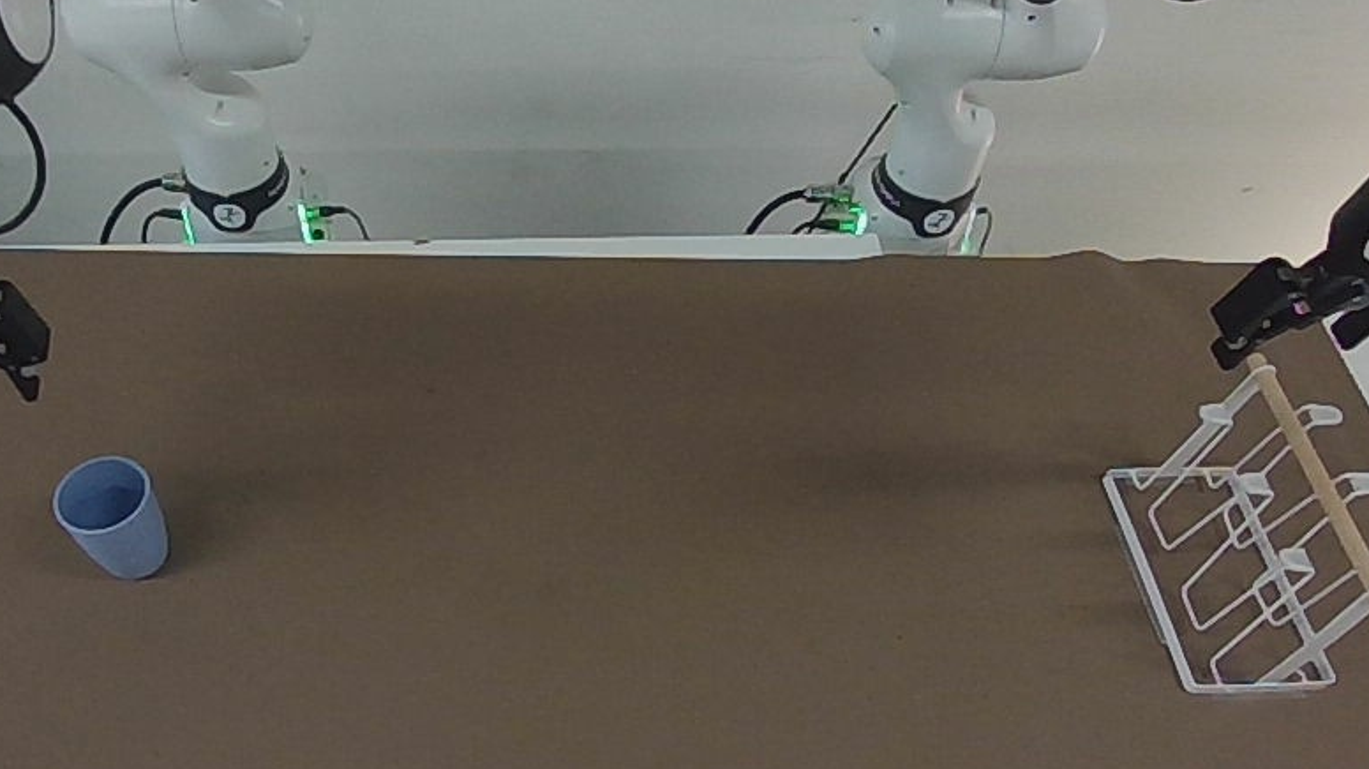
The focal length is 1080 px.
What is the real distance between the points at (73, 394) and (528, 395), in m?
0.467
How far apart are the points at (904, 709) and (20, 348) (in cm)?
74.5
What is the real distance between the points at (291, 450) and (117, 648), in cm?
24.8
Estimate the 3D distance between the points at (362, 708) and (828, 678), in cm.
40.3
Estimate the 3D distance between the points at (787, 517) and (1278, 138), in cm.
149.8
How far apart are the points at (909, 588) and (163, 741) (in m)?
0.668
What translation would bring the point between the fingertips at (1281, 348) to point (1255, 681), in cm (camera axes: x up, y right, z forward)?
-27.0, 10.1, 18.8
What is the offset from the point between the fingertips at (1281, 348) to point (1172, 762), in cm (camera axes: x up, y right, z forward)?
-32.9, 0.4, 14.5
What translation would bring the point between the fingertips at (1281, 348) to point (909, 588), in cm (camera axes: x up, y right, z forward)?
-19.5, -18.5, 24.0
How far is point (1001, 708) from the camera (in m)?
0.926
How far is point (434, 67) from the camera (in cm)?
175.7
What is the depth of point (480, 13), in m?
1.678
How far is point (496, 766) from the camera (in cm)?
89.5
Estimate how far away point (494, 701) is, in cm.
92.7
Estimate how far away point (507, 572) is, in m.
0.999
